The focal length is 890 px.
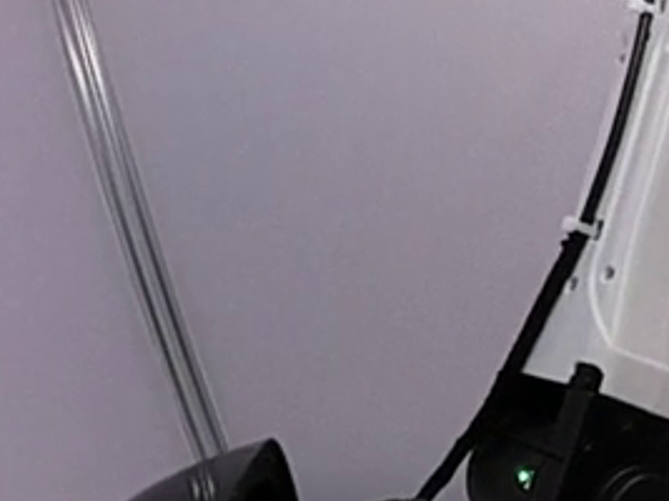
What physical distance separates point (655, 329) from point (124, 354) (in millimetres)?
721

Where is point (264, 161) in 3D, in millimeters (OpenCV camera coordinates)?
(-71, -90, 892)

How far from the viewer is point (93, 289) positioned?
3.027 feet

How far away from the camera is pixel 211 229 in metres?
0.94

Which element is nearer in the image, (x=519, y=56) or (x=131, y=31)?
(x=519, y=56)

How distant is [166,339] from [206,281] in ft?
0.27

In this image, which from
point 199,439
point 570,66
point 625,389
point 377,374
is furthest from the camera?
point 199,439

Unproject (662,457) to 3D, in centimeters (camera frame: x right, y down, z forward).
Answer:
(12.2, 7.7, 30.8)

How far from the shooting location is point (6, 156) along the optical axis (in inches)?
33.67

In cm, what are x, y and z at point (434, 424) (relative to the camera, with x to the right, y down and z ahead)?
(9.9, 17.3, 86.3)

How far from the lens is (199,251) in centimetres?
96.0

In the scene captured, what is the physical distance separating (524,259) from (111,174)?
46.7cm

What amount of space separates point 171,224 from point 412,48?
0.34m

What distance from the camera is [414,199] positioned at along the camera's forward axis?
0.82m

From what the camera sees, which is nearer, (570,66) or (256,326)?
(570,66)

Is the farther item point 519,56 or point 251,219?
point 251,219

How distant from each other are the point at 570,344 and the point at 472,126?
1.566ft

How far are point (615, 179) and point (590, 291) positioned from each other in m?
0.05

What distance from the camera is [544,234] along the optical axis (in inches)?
30.14

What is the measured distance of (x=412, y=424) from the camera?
876 millimetres

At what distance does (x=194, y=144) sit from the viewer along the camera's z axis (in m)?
0.93

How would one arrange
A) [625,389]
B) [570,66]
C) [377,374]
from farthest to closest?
[377,374], [570,66], [625,389]

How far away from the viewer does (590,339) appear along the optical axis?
315 mm
